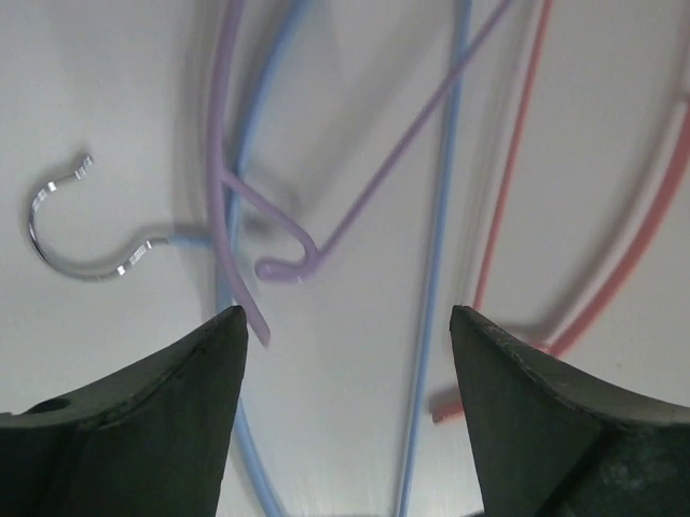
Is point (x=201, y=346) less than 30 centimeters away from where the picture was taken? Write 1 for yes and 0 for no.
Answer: 1
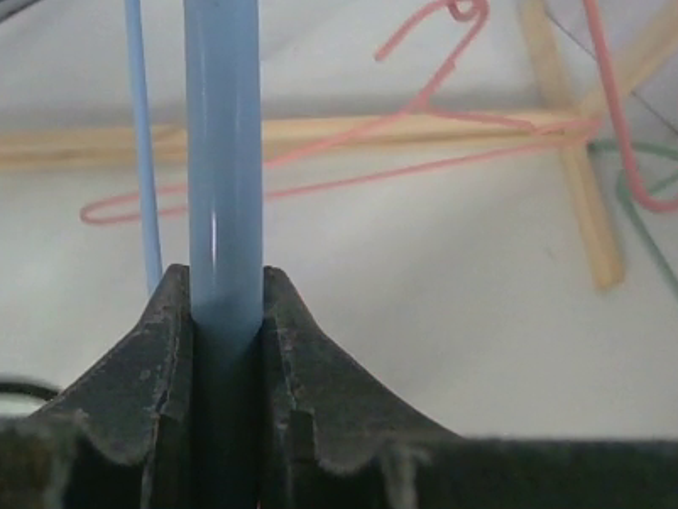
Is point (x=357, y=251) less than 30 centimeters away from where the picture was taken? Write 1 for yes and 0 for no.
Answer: 0
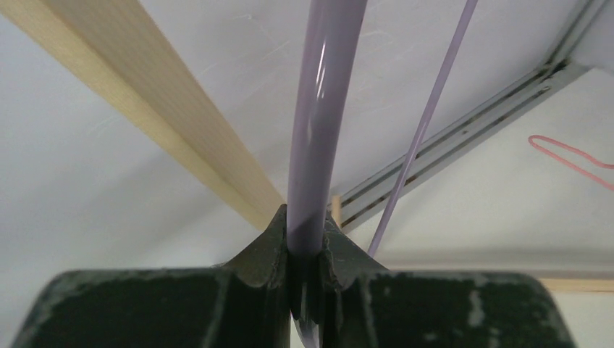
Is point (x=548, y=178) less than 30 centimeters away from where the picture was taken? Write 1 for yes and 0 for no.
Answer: 0
